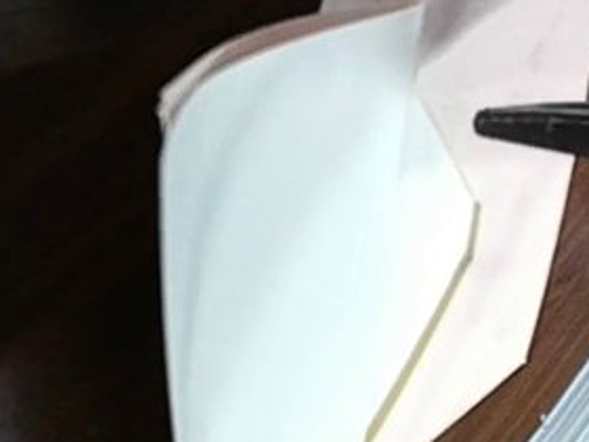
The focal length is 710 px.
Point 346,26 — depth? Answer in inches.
4.7 inches.
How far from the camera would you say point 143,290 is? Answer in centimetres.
12.2 centimetres.
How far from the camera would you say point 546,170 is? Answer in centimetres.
22.5 centimetres.
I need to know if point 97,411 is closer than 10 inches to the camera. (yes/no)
Yes.
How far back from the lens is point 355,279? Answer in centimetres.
15.2 centimetres.
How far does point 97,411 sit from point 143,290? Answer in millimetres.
25 millimetres.
